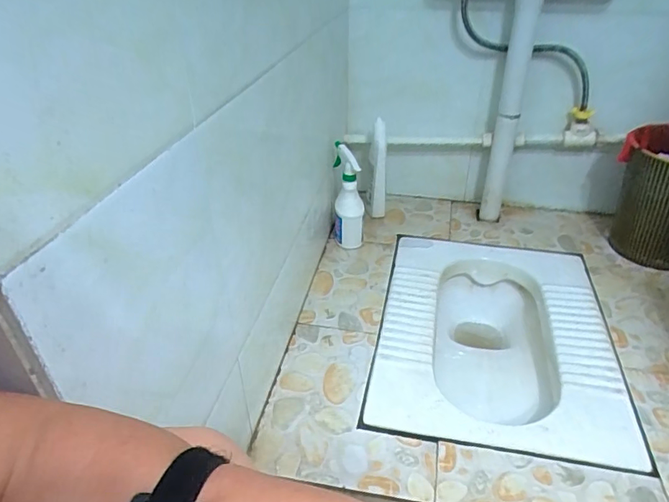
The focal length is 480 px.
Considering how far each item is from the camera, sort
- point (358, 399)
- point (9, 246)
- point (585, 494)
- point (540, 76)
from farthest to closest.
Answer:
1. point (540, 76)
2. point (358, 399)
3. point (585, 494)
4. point (9, 246)

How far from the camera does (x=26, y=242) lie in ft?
0.87

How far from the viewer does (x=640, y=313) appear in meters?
0.91

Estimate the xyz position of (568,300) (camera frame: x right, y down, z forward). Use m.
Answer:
(0.472, 0.100, 0.946)

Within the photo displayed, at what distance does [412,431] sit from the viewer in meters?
0.70

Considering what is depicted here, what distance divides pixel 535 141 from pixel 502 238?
0.777 feet

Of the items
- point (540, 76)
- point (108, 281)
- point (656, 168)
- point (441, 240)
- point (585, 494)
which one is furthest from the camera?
point (441, 240)

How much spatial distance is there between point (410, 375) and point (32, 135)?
2.187 ft

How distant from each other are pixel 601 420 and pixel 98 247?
2.420 ft

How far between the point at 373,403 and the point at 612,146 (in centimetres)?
83.9

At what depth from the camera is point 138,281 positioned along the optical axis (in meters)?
0.37

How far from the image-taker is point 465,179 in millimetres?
1229

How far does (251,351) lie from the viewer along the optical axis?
0.66m

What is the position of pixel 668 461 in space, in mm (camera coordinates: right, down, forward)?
(471, 297, 655)

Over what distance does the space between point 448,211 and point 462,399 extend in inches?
21.05

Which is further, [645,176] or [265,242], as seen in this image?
[645,176]

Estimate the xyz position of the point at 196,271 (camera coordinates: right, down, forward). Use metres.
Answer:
(-0.133, 0.020, 0.463)

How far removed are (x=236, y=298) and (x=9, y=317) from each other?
32.5 centimetres

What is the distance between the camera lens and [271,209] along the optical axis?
2.383 ft

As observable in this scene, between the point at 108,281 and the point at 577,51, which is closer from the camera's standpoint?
the point at 108,281

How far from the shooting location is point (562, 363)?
2.676 ft

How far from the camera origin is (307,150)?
898 mm

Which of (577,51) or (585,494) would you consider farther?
(577,51)
